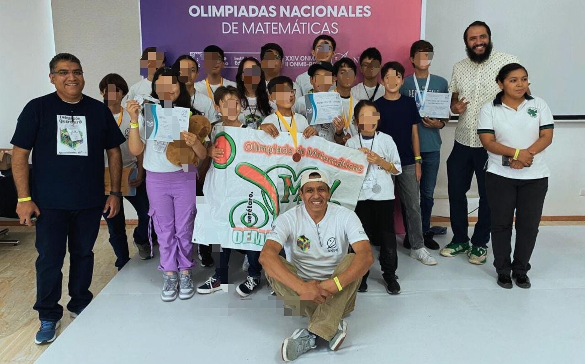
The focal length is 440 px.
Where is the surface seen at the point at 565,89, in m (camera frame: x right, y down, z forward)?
(2.89, -0.98, 4.65)

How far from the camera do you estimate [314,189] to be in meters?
2.54

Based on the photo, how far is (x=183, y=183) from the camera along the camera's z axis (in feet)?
9.59

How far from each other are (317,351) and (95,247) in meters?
2.75

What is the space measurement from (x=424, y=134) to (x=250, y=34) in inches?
72.1

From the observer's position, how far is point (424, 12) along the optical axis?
409 centimetres

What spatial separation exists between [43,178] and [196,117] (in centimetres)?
98

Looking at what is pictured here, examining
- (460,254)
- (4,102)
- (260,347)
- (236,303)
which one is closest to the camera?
(260,347)

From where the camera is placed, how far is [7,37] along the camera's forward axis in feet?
15.1

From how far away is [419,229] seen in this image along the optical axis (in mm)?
3602

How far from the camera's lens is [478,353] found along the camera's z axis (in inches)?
93.2

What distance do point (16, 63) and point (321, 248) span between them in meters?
4.05

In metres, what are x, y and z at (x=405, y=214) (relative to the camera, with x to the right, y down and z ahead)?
(0.95, 0.27, 3.68)

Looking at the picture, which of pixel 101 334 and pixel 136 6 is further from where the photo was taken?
pixel 136 6

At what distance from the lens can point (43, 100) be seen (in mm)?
2602

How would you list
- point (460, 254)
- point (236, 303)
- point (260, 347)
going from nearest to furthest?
1. point (260, 347)
2. point (236, 303)
3. point (460, 254)

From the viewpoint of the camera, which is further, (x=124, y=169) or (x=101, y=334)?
(x=124, y=169)

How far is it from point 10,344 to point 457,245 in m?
3.33

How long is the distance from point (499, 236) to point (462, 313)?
28.6 inches

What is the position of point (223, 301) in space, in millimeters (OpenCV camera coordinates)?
(-469, 811, 2979)

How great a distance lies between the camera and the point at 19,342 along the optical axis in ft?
8.71

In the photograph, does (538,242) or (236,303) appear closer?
(236,303)

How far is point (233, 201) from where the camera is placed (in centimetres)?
306
